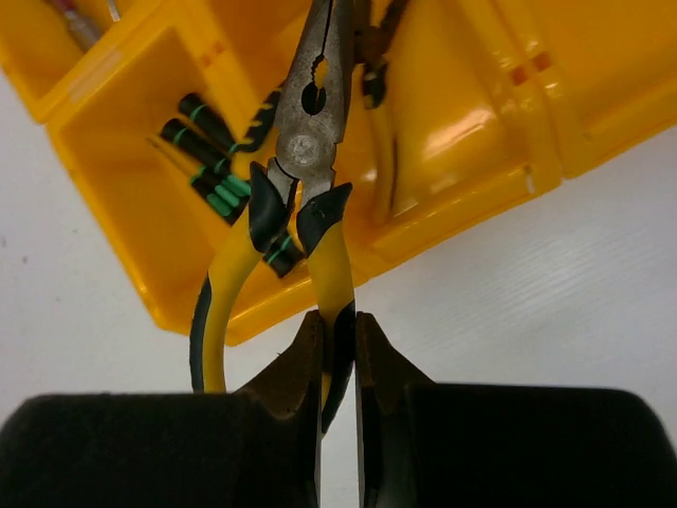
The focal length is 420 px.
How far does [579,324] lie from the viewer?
261 mm

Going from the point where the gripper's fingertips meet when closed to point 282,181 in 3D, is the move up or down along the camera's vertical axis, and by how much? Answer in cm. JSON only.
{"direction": "up", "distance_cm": 4.5}

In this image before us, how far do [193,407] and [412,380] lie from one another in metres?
0.059

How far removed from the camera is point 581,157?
0.655 feet

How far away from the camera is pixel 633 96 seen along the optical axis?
0.634ft

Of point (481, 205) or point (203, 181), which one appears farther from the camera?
point (203, 181)

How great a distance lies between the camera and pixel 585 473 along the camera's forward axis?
30 millimetres

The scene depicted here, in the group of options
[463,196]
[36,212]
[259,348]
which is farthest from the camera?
[36,212]

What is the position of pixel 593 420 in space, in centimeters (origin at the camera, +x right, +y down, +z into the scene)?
(2.0, 1.3, 3.3)

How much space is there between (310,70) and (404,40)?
161 mm

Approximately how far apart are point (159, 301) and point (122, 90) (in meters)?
0.125

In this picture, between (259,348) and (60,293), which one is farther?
(60,293)

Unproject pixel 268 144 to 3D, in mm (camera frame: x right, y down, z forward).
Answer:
(-22, -34, 124)

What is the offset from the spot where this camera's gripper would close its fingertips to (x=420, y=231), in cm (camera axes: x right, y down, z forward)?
(4.5, -3.8, 8.5)

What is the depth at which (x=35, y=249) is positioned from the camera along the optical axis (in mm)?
371

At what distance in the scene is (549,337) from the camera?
0.880 ft

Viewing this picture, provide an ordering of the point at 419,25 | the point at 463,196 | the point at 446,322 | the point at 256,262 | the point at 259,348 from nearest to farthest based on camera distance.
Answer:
the point at 256,262 < the point at 463,196 < the point at 419,25 < the point at 446,322 < the point at 259,348

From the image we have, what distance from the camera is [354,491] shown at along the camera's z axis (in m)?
0.338

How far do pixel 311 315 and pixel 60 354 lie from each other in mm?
372

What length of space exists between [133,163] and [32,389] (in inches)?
11.65

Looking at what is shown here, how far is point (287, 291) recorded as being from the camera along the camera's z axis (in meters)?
0.263

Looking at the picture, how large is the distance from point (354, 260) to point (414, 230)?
0.123 feet

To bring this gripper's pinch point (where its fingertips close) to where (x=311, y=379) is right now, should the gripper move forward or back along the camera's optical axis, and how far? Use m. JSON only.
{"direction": "back", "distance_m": 0.059}

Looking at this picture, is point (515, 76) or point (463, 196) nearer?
point (515, 76)

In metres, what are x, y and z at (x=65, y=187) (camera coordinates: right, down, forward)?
(-0.234, -0.058, 0.346)

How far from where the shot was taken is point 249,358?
1.099ft

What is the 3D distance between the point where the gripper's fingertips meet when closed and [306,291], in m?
0.114
